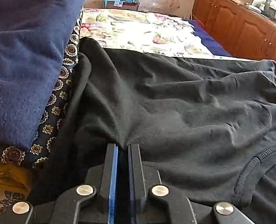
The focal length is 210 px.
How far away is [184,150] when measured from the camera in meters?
0.194

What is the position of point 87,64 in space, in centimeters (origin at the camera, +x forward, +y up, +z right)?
(20.7, 5.0, -5.2)

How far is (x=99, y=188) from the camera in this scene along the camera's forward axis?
81 mm

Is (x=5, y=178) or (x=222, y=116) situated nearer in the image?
(x=5, y=178)

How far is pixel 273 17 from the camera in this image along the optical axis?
54.13 inches

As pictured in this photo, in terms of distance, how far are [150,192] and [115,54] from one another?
0.742 feet

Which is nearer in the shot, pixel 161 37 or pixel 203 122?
pixel 203 122

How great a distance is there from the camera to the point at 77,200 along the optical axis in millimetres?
71

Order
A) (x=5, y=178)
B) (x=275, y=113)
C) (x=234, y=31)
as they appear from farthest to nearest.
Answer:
(x=234, y=31), (x=275, y=113), (x=5, y=178)

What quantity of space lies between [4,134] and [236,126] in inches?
9.29

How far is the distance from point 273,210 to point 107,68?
9.42 inches

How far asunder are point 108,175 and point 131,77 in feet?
0.618

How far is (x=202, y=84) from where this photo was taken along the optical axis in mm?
274

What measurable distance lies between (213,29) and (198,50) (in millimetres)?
980

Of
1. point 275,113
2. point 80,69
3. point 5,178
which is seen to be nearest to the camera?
point 5,178

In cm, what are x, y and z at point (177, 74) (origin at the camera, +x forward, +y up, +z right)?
(28.3, 5.2, 5.6)

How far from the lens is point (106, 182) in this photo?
84 millimetres

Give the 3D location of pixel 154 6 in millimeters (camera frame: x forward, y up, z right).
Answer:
(1887, 1053, 179)

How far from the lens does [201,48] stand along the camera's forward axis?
1051mm

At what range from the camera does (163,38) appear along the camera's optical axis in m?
1.051

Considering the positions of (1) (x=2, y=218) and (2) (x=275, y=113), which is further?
(2) (x=275, y=113)

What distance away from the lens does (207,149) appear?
201 mm
